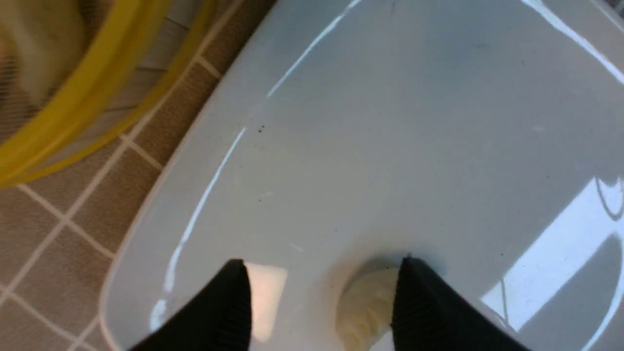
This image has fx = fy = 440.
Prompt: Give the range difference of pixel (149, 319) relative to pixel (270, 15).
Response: About 36 millimeters.

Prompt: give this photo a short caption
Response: gripper reaching for a pale lump

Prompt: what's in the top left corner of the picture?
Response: it's part of a round yellow-rimmed container with something pale in it.

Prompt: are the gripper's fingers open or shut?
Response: they're open, with a gap between them.

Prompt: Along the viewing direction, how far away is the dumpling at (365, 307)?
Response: About 188 millimeters.

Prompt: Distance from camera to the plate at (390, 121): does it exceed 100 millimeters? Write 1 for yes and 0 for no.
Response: 1

